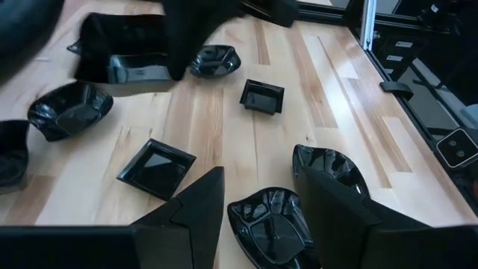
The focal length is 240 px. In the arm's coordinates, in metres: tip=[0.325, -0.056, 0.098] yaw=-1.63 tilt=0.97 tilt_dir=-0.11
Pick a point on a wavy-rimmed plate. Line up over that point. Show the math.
Wavy-rimmed plate: pixel (270, 225)
Where the gripper would land: (241, 244)
Offset right in the image ≈ 0.028 m
Offset up in the image ≈ 0.020 m
Image right, in the arm's axes = (cos(yaw), sin(yaw)) = (cos(-1.63), sin(-1.63)) = (-0.059, -0.998)
Image up, in the arm's axes = (-sin(yaw), cos(yaw)) = (0.998, -0.059)
Move = offset right · image right + offset up · image up = 0.028 · (-0.059, -0.998) + 0.020 · (0.998, -0.059) = (0.018, -0.029) m
New position = tip + move = (0.325, -0.056) + (0.018, -0.029) = (0.343, -0.085) m
Distance to move = √(0.018² + (-0.029)²) = 0.034 m
Lined up to begin with (within 0.02 m)? 0.034 ≥ 0.02, so no
